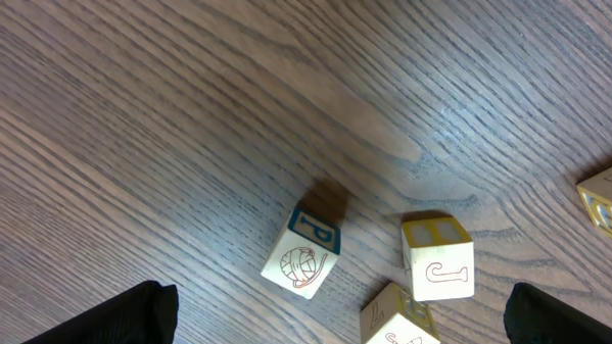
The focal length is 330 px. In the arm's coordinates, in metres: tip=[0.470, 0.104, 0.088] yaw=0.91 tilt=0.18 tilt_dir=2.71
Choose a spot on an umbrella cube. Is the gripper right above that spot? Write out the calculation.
Umbrella cube: at (401, 338)
Going straight down, the gripper lands at: (333, 198)
Error right in the picture ~ 0.037 m
Error up in the picture ~ -0.067 m
Picture right, in the arm's axes = (cos(yaw), sin(yaw)) = (cos(0.91), sin(0.91)) = (0.614, 0.790)
Picture up, in the arm's axes = (-sin(yaw), cos(yaw)) = (-0.790, 0.614)
Move = error right * picture right + error up * picture up = 0.037 * (0.614, 0.790) + (-0.067) * (-0.790, 0.614) = (0.076, -0.012) m
Goal = tip + move = (0.470, 0.104) + (0.076, -0.012) = (0.546, 0.092) m
Length of the move = sqrt(0.076**2 + (-0.012)**2) = 0.077 m
Lined up (within 0.02 m)? 0.077 >= 0.02, so no
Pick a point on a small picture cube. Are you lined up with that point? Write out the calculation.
Small picture cube: at (300, 261)
Going straight down, the gripper lands at: (333, 198)
Error right in the picture ~ -0.015 m
Error up in the picture ~ -0.023 m
Picture right, in the arm's axes = (cos(yaw), sin(yaw)) = (cos(0.91), sin(0.91)) = (0.614, 0.790)
Picture up, in the arm's axes = (-sin(yaw), cos(yaw)) = (-0.790, 0.614)
Move = error right * picture right + error up * picture up = -0.015 * (0.614, 0.790) + (-0.023) * (-0.790, 0.614) = (0.009, -0.026) m
Goal = tip + move = (0.470, 0.104) + (0.009, -0.026) = (0.479, 0.078) m
Length of the move = sqrt(0.009**2 + (-0.026)**2) = 0.028 m
Lined up (within 0.02 m)? 0.028 >= 0.02, so no
